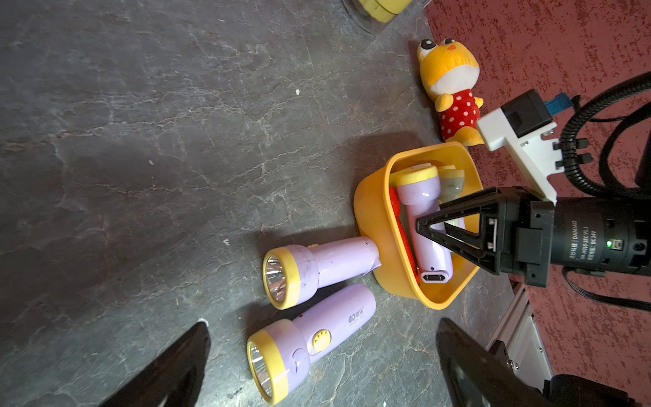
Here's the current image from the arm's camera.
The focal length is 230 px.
Operator: In the gripper's camera frame: up or down to point at the lilac flashlight at [288, 345]?
(A) up (B) down
Robot: (B) down
Operator: Looking down from my wrist, is the shallow orange-yellow plastic tray at [374, 214] off to my left?
(A) No (B) Yes
Robot: (A) No
Operator: What is the remaining forward travel for the fingers to reach the shallow orange-yellow plastic tray at [374, 214]?
(A) 6.0 in (B) 12.5 in (C) 8.6 in
Robot: (A) 6.0 in
Operator: After a 3 in push forward along its pointing axis, is the end effector still shy of the lilac flashlight at [288, 345]?
(A) No (B) Yes
Robot: (A) No
Operator: How far is the lilac flashlight at [288, 345] laterally from where the fingertips are?
(A) 1.0 in right (B) 1.0 in left
Robot: (B) 1.0 in left
